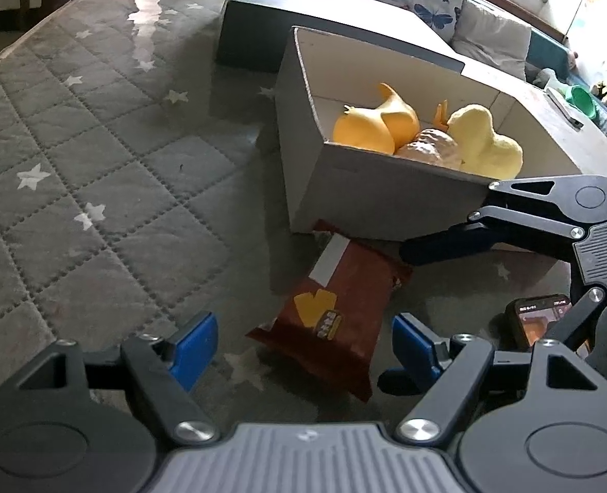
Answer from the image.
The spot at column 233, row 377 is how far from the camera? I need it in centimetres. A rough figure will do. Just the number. 17
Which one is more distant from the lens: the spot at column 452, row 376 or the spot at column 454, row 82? spot at column 454, row 82
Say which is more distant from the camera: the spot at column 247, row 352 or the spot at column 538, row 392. spot at column 247, row 352
